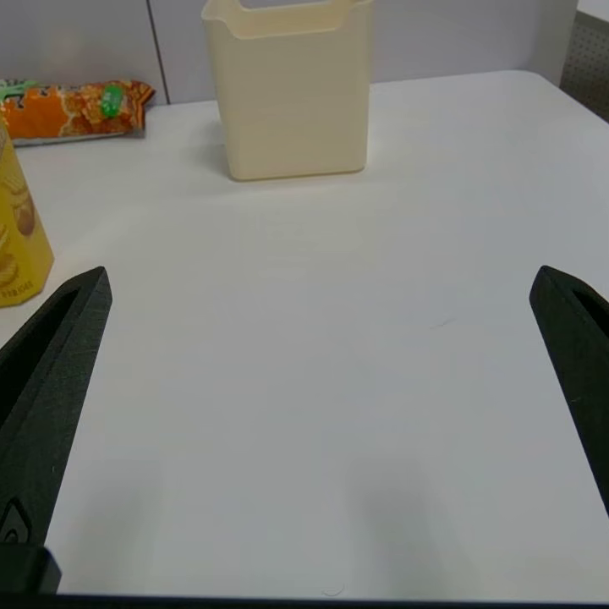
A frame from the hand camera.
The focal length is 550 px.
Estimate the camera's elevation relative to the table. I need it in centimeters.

19.7

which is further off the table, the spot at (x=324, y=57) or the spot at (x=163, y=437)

spot at (x=324, y=57)

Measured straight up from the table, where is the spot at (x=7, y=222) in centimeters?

5.3

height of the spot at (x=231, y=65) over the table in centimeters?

9.3

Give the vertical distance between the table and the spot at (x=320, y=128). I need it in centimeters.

4.2

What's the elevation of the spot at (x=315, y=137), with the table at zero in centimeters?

3.6

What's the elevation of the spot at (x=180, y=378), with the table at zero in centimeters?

0.0

